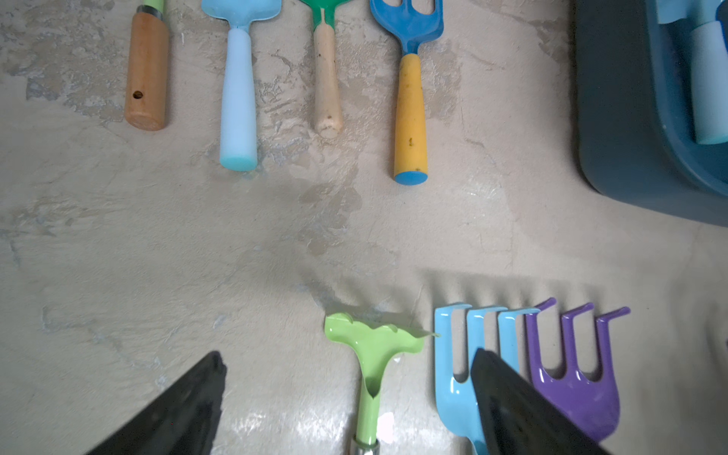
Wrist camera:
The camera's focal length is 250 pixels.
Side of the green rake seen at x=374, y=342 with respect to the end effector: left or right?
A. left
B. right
B. right
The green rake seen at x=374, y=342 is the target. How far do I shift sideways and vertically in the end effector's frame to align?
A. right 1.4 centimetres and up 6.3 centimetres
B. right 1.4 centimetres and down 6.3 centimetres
B. right 1.4 centimetres and down 6.3 centimetres
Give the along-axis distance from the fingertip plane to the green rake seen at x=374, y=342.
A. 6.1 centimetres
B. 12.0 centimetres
A. 6.1 centimetres
